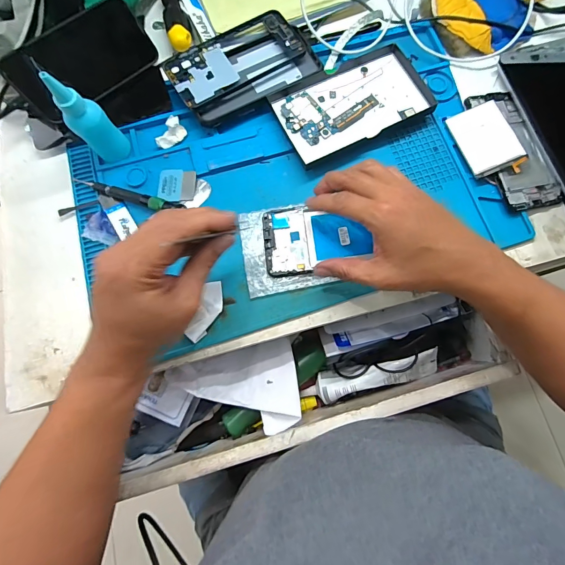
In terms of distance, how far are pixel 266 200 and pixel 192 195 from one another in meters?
0.083

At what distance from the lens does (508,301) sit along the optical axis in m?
0.282

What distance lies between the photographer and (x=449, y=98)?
41.5 cm

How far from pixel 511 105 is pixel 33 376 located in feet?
1.999

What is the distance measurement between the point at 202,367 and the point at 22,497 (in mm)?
173

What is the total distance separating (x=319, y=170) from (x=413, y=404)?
0.905ft

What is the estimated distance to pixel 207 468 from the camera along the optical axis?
15.17 inches

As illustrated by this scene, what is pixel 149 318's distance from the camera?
278 mm

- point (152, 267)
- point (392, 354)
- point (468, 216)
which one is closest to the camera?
point (152, 267)

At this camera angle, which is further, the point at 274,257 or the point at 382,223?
the point at 274,257

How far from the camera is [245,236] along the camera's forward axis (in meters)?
0.397

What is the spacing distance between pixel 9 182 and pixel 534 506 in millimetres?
578

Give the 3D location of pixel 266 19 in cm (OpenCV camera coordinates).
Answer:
(-2.0, -32.9, 41.9)

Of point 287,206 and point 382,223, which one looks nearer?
point 382,223

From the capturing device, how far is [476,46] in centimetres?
41.2

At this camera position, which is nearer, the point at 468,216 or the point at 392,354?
the point at 468,216

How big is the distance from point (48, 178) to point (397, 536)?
1.607 feet

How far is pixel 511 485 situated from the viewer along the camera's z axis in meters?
0.259

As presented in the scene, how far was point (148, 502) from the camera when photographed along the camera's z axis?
529 millimetres

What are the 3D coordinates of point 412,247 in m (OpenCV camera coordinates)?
(0.110, -0.031, 0.291)

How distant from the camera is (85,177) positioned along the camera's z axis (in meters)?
0.424

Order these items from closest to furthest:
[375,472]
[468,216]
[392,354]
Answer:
1. [375,472]
2. [468,216]
3. [392,354]

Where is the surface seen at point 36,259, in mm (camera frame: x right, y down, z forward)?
(-257, -29, 414)
